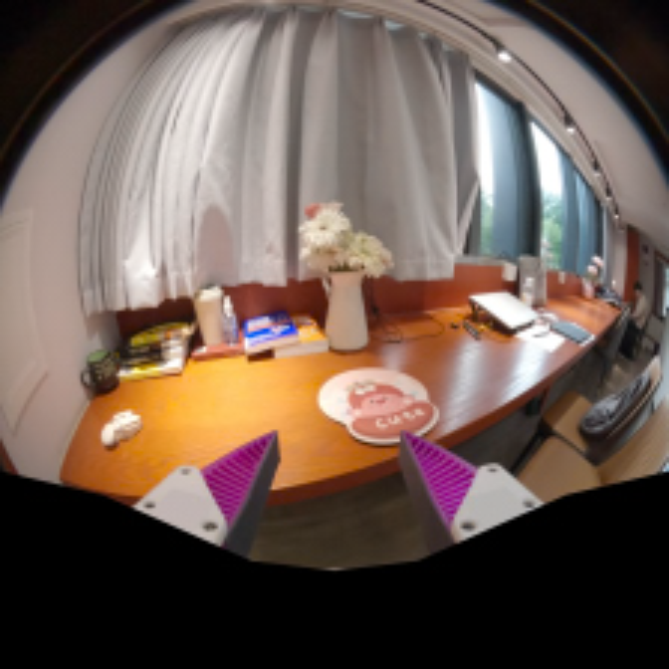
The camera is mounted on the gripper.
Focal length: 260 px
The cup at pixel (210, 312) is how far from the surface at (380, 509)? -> 107.6 cm.
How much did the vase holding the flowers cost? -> The photo doesn't show the vase's price, so I can't tell.
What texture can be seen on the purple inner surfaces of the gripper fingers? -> The purple surfaces are covered in parallel ridges.
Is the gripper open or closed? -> The gripper is open, with a wide gap between its two fingers.
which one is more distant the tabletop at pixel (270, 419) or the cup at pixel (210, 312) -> The cup.
